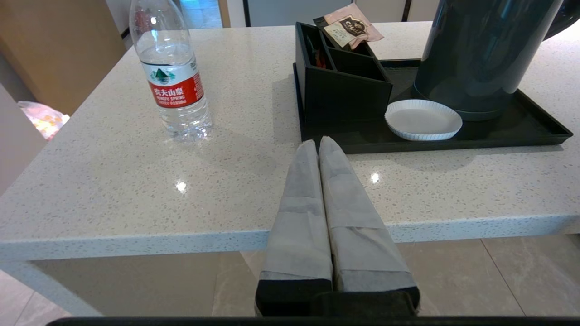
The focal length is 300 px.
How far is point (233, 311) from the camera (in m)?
1.046
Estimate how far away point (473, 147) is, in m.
0.382
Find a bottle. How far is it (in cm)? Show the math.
Position in the image: (174, 82)
Edges: (145, 75), (195, 61)
Span in pixels = sqrt((195 - 145)^2 + (75 - 61)^2) = 52 px
Real span: about 5.4 cm
Depth = focal length * real span / span in pixels = 300 * 5.4 / 52 = 31.2 cm
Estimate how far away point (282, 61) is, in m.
0.586
